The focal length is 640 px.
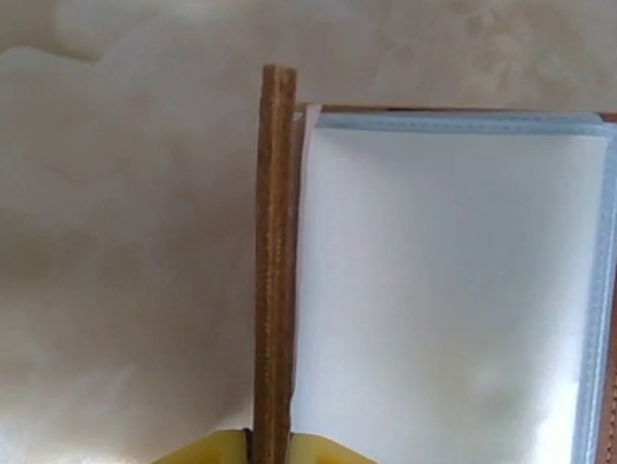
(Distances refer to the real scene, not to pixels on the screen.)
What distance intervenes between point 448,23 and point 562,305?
4.45 inches

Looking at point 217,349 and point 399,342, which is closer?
point 399,342

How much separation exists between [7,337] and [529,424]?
113 millimetres

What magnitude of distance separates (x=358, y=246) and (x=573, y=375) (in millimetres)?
53

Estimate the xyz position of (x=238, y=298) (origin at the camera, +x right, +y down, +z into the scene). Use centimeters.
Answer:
(-1.9, 1.8, 17.1)

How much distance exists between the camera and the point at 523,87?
0.782 feet

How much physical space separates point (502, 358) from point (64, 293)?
0.317ft

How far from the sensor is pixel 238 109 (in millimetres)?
166

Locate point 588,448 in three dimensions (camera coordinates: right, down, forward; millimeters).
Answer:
(59, 46, 138)

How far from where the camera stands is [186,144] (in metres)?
0.158

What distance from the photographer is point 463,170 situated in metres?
0.132

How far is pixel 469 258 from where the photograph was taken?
133 mm

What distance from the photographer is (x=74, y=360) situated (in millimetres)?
145

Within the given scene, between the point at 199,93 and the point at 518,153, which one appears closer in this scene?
the point at 518,153

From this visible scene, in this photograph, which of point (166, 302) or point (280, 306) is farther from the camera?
point (166, 302)

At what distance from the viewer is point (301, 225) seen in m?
0.130

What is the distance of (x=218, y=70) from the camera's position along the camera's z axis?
0.162 metres

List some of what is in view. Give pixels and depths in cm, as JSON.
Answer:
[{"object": "whitish sleeves", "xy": [453, 329], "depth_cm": 13.4}]
